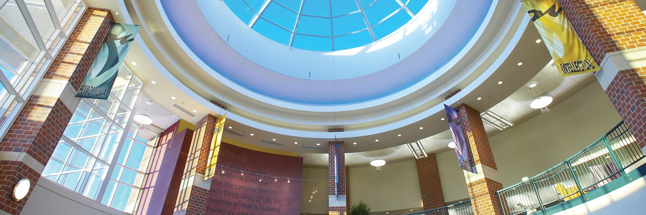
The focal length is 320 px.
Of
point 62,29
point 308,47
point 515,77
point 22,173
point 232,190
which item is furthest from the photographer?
point 308,47

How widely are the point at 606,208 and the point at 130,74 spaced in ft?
57.5

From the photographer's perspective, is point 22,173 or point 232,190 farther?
point 232,190

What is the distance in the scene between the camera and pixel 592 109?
56.2 feet

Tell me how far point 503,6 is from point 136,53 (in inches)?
597

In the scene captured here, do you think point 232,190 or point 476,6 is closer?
point 476,6

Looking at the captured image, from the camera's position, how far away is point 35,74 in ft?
29.9

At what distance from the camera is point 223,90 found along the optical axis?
1850 centimetres

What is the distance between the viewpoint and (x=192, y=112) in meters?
17.5

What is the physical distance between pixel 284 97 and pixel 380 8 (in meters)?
8.23

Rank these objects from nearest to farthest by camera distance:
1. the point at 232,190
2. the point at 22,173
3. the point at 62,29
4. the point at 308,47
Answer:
the point at 22,173 → the point at 62,29 → the point at 232,190 → the point at 308,47

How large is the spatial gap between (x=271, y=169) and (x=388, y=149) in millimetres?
8934

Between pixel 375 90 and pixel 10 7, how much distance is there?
55.4 feet

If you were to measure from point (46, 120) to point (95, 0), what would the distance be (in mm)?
4545

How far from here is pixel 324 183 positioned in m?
25.9

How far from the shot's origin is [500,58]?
44.7 ft

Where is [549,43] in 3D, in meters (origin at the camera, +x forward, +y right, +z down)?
(9.17, 6.42, -1.82)

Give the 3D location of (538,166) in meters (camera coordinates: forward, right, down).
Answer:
(19.09, 12.71, 3.46)

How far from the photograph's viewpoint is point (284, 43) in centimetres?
2128

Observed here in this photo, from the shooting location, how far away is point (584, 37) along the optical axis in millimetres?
8203

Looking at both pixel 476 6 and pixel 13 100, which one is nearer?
pixel 13 100

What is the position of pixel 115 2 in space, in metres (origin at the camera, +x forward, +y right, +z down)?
(11.06, -7.08, -3.60)

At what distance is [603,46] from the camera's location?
7684 mm
